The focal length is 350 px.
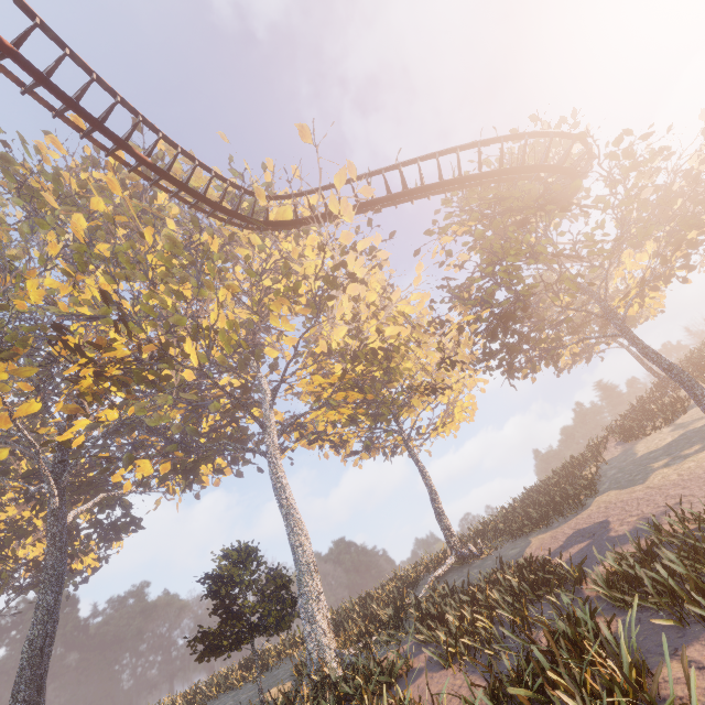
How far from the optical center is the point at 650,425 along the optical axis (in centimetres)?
2391

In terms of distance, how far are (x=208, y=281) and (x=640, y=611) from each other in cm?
1841

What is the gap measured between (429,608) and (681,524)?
9.97 meters

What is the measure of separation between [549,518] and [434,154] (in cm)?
2075

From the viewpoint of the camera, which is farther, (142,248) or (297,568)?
(142,248)

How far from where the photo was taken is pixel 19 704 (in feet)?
50.1

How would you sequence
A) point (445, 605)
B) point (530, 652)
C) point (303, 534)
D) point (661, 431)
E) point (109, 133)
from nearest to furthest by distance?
point (530, 652)
point (109, 133)
point (445, 605)
point (303, 534)
point (661, 431)

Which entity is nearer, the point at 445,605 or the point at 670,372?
the point at 445,605

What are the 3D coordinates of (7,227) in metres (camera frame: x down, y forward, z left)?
(-9.29, 26.20, 25.67)

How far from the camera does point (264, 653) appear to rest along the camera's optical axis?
21766mm

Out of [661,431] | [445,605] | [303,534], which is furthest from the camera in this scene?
[661,431]

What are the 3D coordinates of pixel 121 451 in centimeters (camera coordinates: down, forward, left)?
(957, 3422, 2240)

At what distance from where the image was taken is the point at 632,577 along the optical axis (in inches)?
354

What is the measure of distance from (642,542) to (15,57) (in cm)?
2489

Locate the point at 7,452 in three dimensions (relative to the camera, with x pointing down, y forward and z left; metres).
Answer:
(5.29, 18.69, 18.31)

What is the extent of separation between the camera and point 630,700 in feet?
16.1

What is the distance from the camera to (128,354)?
17.6 meters

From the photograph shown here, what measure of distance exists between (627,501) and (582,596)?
8.27m

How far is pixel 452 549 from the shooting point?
74.2ft

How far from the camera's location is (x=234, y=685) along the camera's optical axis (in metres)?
19.9

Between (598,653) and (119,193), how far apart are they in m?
25.9

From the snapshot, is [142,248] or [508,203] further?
[142,248]

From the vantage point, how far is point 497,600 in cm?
1223
